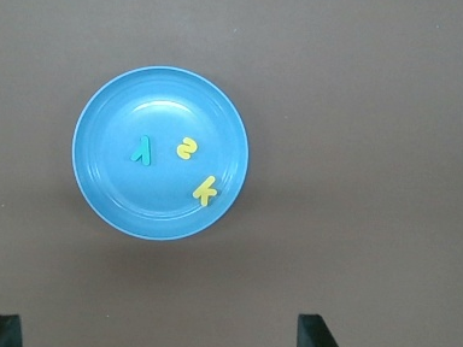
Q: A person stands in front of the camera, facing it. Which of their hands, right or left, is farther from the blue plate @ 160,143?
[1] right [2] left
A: 2
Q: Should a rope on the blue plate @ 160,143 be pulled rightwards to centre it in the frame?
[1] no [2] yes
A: 2
